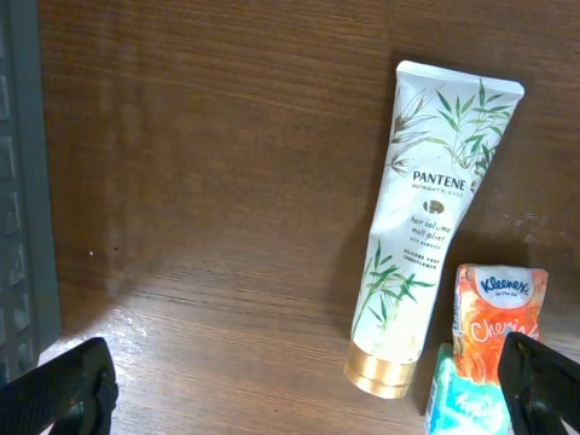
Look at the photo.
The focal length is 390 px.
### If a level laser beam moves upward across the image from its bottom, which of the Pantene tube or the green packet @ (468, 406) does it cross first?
the green packet

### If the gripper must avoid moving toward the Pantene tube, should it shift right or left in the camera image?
left

